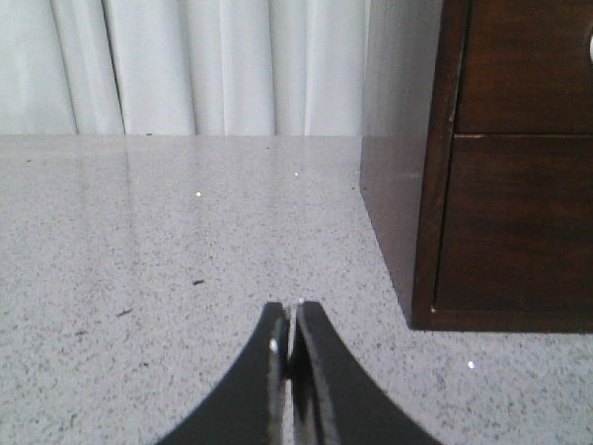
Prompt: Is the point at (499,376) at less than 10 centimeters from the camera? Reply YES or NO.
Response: NO

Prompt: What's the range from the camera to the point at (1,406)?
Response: The camera is 23.3 centimeters from the point at (1,406).

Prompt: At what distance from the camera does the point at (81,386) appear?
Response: Looks like 24.5 centimeters.

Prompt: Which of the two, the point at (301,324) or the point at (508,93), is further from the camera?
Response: The point at (508,93).

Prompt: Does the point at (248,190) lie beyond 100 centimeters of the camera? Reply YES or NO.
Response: NO

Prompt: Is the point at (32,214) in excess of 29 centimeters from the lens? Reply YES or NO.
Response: YES

